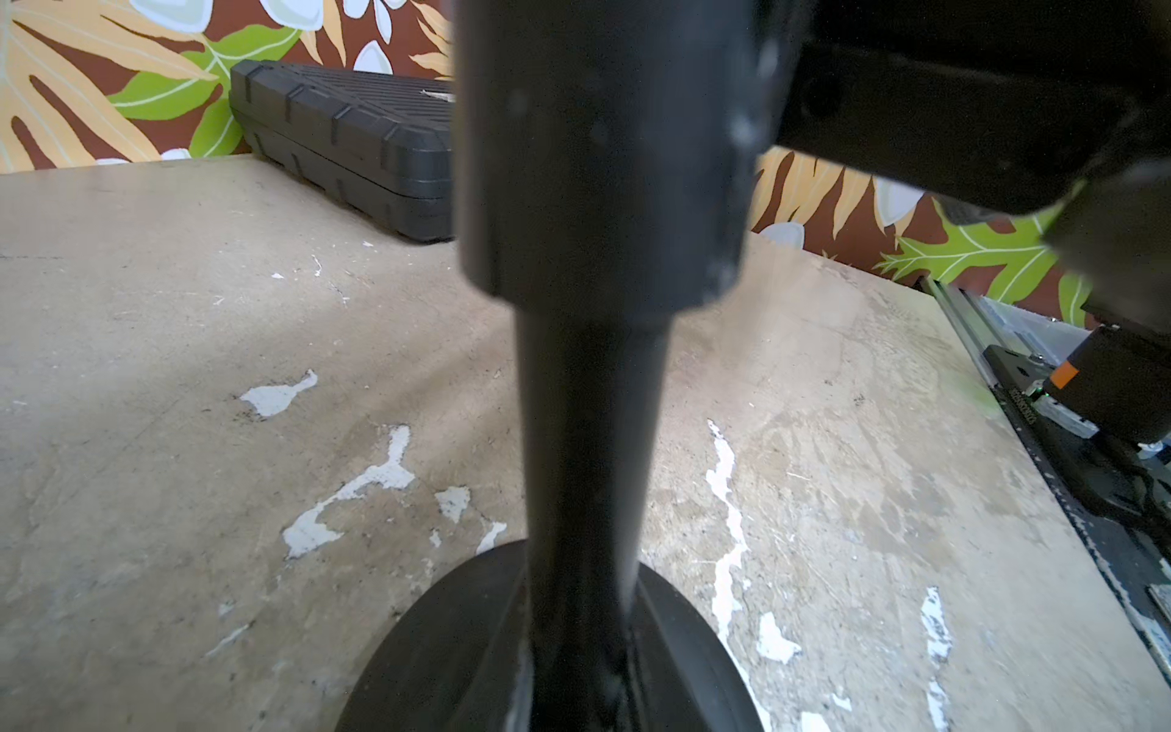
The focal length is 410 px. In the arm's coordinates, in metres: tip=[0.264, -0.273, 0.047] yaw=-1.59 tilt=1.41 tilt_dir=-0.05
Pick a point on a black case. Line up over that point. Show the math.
Black case: pixel (355, 130)
Going straight down, the gripper lands at: (553, 680)
Offset right in the picture ≈ -0.173 m
Offset up in the picture ≈ 0.293 m
Picture right, in the arm's axes = (cos(yaw), sin(yaw)) = (cos(-1.59), sin(-1.59)) = (-0.019, -1.000)
Picture up, in the arm's axes = (-sin(yaw), cos(yaw)) = (1.000, -0.019)
Move = offset right × picture right + offset up × picture up = -0.173 × (-0.019, -1.000) + 0.293 × (1.000, -0.019) = (0.296, 0.167) m
New position = tip + move = (0.264, -0.273) + (0.296, 0.167) = (0.560, -0.106) m
Distance to move = √(0.296² + 0.167²) = 0.340 m
Lined up already (within 0.02 m)? 0.340 ≥ 0.02, so no
